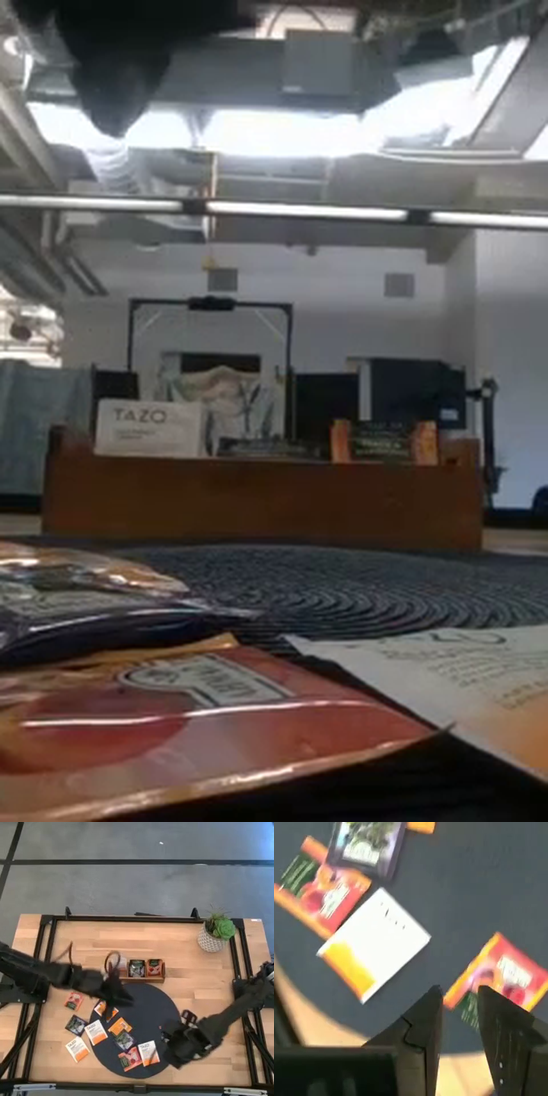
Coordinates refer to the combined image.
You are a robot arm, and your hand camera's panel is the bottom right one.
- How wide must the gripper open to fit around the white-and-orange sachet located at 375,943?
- 83 mm
